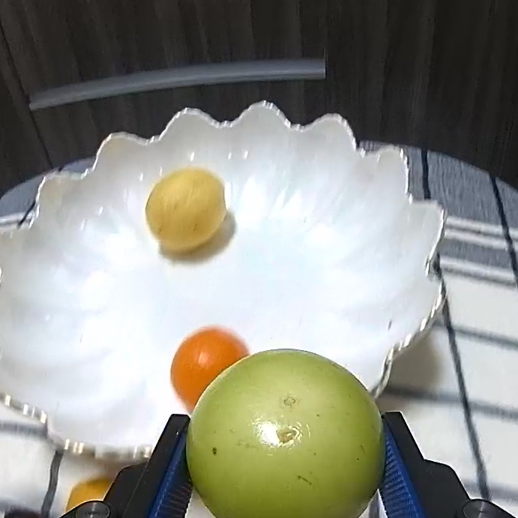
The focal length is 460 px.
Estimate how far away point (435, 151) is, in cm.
81.8
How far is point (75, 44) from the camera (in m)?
0.675
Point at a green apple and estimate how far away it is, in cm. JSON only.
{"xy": [285, 447], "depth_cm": 8.8}
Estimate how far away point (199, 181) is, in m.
0.301
